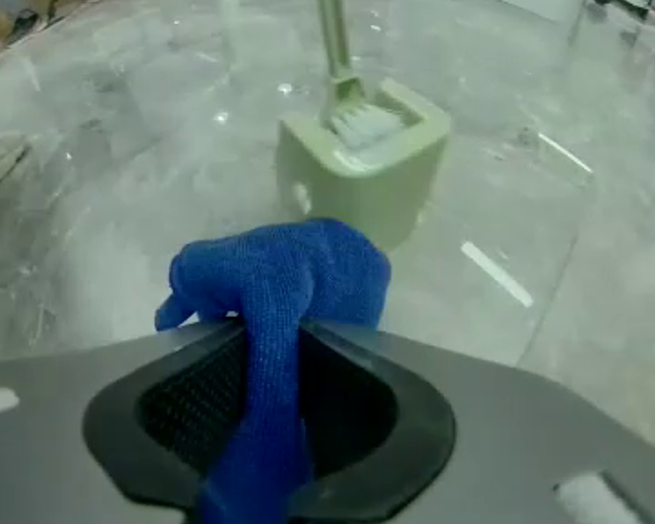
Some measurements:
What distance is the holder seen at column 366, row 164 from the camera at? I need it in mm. 130
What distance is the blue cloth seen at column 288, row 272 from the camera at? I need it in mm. 106
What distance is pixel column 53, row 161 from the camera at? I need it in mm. 257
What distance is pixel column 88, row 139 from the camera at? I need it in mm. 277
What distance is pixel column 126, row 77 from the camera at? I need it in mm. 353
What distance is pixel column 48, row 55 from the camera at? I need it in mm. 447
